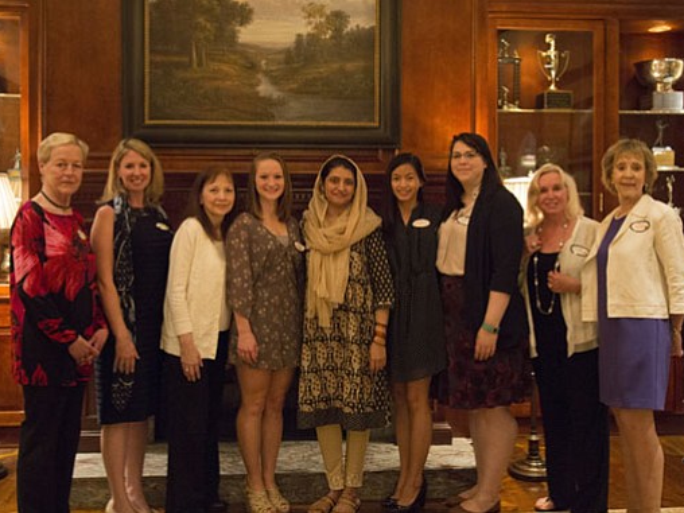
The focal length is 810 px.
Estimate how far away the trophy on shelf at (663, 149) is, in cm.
513.3
